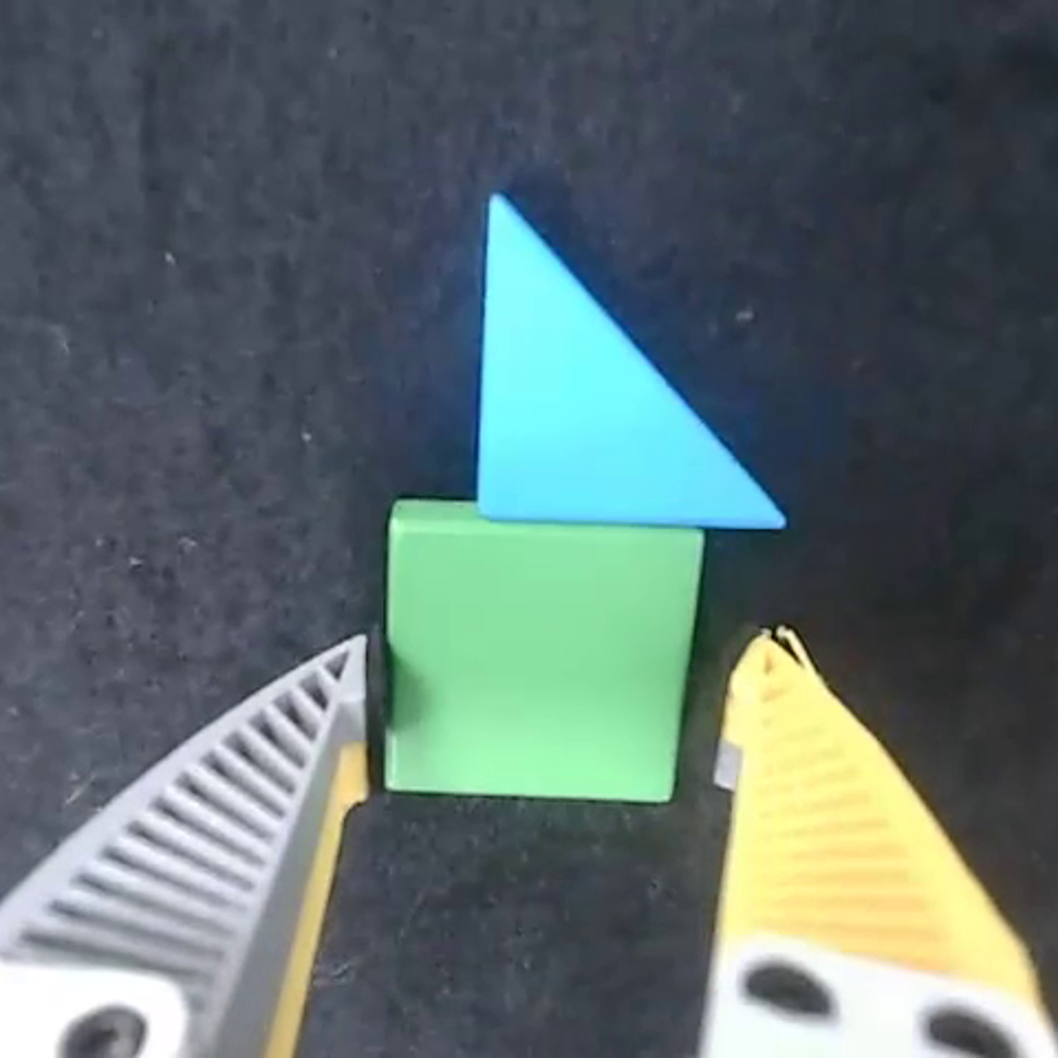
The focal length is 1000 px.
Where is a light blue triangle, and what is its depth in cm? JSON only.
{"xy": [578, 395], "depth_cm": 10.8}
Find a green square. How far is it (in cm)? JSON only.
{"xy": [541, 644], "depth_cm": 11.7}
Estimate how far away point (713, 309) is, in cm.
11.0
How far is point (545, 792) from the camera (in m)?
0.123
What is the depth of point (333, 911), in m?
0.137
